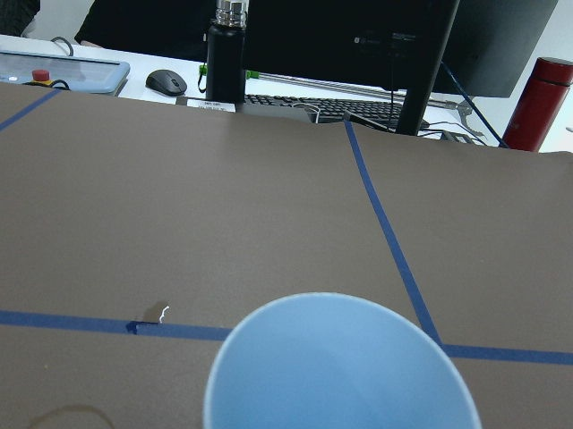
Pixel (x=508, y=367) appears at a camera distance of two hundred sixty-one millimetres.
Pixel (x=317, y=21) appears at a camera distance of six hundred thirty-four millimetres.
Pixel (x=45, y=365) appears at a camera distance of two hundred fourteen millimetres.
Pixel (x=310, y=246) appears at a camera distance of three hundred thirty-nine millimetres.
